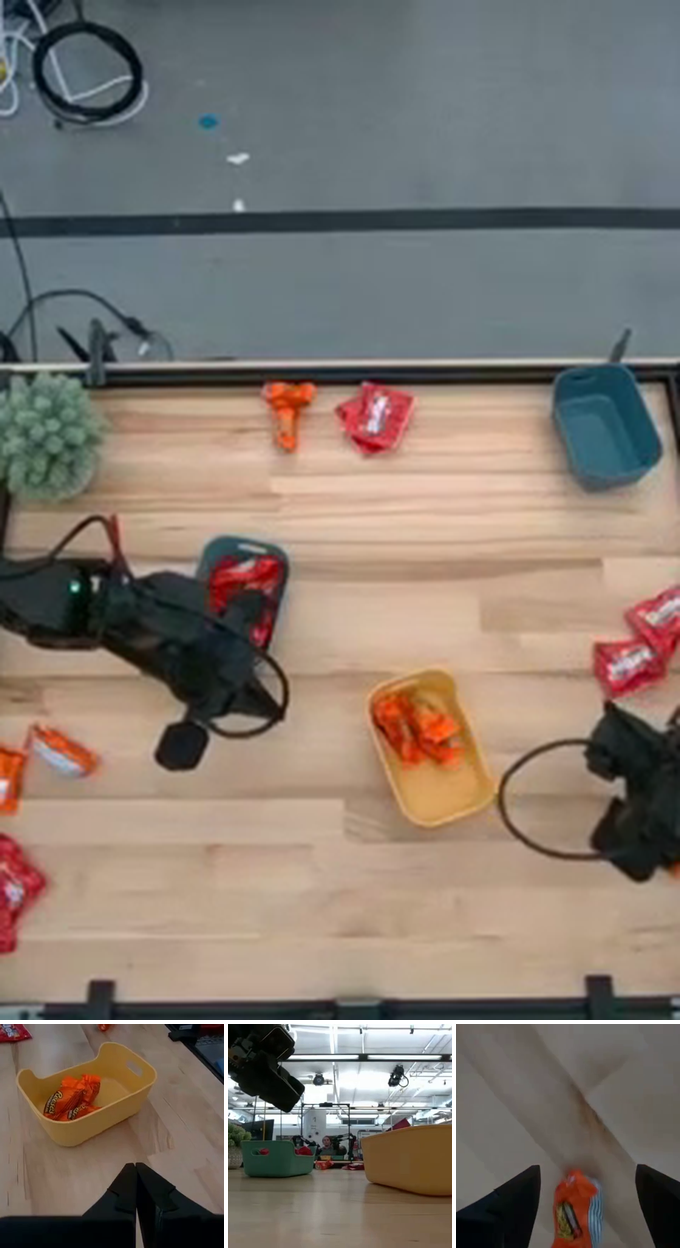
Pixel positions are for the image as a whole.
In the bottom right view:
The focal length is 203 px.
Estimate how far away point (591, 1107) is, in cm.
12.4
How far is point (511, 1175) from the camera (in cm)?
15.4
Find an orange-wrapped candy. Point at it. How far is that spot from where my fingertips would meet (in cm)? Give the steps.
Where the fingertips would meet: pixel (585, 1171), depth ≈ 10.9 cm
Orange-wrapped candy: pixel (576, 1208), depth ≈ 12.3 cm
Ahead = object depth − fingertip depth = 12.3 − 10.9 = 1.4 cm
Right of the fingertips ≈ -0.4 cm
Down from the fingertips ≈ 2.5 cm
Total distance = √(ahead² + right² + down²) = √(1.4² + (-0.4)² + 2.5²) = 2.9 cm
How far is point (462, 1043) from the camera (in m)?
0.129
